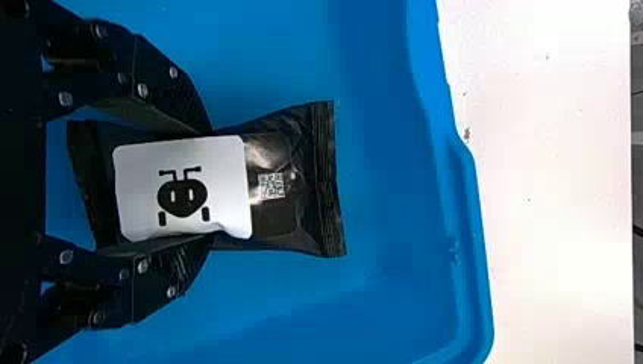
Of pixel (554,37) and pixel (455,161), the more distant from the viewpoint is pixel (554,37).
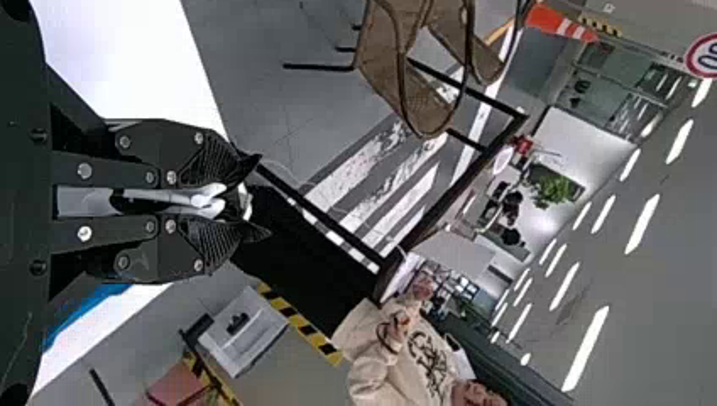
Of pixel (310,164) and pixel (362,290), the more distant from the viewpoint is pixel (310,164).
